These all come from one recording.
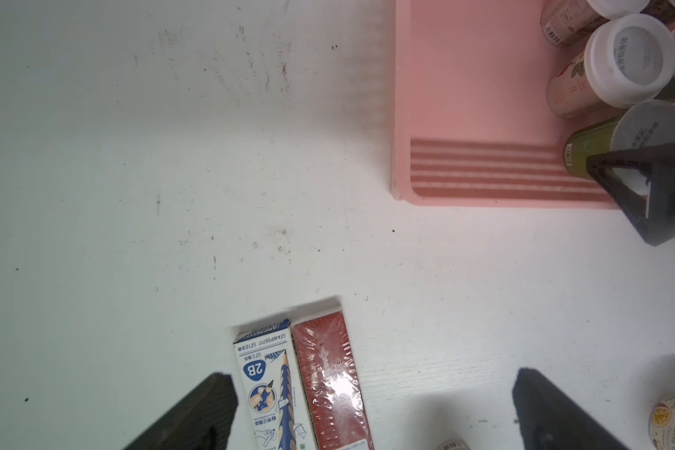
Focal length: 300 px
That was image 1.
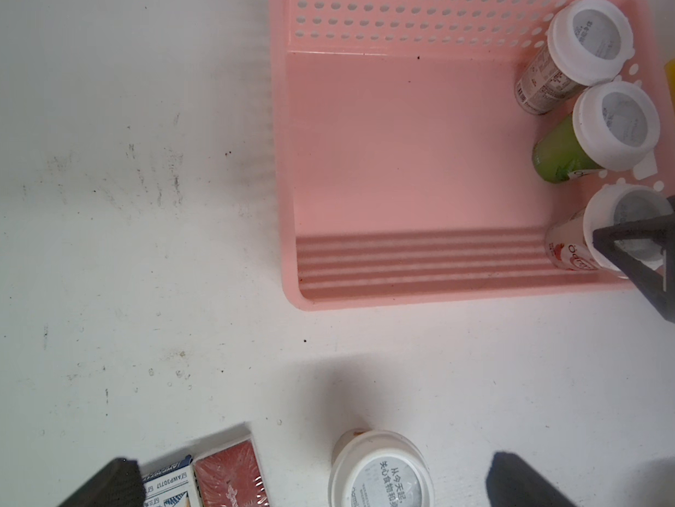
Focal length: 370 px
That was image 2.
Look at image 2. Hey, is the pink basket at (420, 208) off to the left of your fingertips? no
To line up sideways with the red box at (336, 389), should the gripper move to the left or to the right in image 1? left
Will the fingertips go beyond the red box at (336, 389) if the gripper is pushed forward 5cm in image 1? no
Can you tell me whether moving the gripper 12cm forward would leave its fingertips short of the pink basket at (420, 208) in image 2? yes
